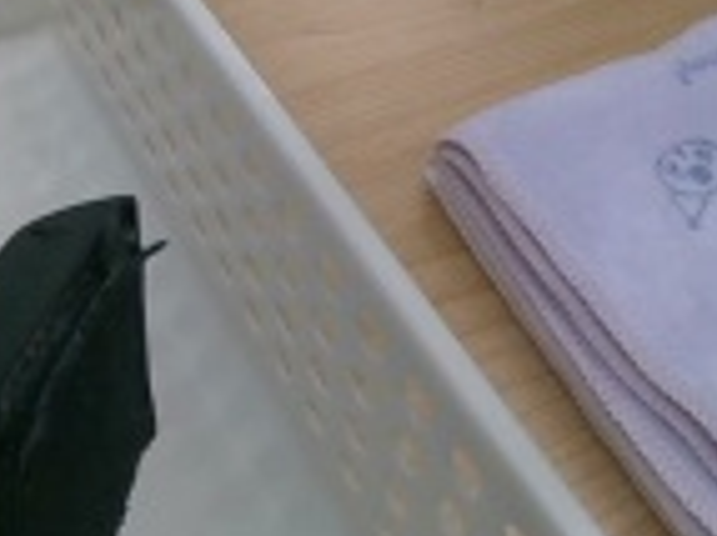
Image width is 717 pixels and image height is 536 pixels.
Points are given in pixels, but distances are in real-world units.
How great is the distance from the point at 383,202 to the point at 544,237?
0.058m

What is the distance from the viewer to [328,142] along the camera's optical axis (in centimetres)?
31.4

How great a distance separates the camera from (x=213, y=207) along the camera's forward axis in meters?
0.249

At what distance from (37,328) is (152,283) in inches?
8.00

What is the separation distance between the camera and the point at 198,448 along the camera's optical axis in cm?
25.0

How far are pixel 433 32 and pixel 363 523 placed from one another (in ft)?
0.581

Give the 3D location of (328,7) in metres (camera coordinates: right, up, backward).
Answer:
(-0.010, 0.086, -0.353)

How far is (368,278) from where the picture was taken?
0.182m

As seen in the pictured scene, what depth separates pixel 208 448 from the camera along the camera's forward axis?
250 millimetres

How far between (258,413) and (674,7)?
0.204 metres

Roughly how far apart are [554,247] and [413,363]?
9.0 cm

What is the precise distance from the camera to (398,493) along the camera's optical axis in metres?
0.204

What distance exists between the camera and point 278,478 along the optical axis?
246 millimetres

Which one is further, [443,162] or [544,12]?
[544,12]

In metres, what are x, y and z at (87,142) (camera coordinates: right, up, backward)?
(-0.077, 0.036, -0.307)

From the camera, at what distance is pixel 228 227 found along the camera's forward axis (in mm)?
244

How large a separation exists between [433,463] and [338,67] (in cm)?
17.9

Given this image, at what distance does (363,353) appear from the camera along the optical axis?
0.639ft

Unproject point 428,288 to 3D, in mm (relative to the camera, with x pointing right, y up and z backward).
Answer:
(18, -5, -283)
